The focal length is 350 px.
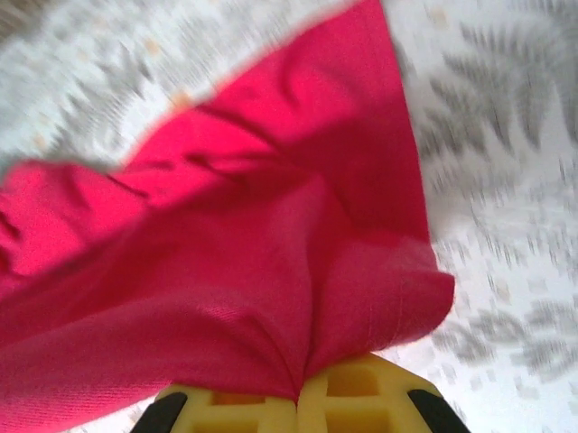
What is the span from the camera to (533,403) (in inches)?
7.12

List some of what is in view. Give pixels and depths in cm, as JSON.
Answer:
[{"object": "shirt", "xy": [235, 253], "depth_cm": 23.5}]

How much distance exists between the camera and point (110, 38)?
378mm

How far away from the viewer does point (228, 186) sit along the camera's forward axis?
0.879 feet

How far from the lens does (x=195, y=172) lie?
27.7cm

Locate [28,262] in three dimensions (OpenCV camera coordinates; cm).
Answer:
(-25.7, 4.5, 34.0)

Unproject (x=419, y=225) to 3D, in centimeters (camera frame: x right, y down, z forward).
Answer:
(7.8, 0.6, 21.4)

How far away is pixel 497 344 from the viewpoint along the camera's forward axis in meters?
0.19

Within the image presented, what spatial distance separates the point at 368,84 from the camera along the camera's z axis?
241 mm

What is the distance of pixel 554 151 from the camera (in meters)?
0.19

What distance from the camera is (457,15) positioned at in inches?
8.95

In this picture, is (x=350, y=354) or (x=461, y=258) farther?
(x=461, y=258)

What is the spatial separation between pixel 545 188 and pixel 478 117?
0.06m

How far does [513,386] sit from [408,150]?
14.5cm

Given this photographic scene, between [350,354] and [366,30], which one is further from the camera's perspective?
[366,30]

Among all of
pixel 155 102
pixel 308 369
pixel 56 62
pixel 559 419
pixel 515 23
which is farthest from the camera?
pixel 56 62

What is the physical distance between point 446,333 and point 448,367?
1.9cm

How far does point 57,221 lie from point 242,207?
0.658ft
